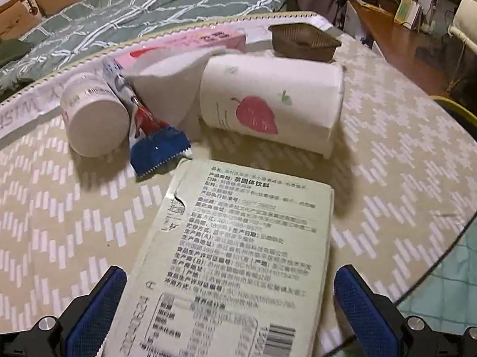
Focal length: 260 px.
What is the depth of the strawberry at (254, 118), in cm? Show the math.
Real size ≈ 2.2 cm
Opposite edges: (250, 95), (258, 132)
Apparent size = sqrt((258 - 250)^2 + (132 - 95)^2) = 38 px
Distance from the camera = focal length * real size / apparent size = 260 * 2.2 / 38 = 15.1 cm
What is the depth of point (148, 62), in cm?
16.6
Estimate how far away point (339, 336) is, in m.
0.102
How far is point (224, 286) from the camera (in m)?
0.090
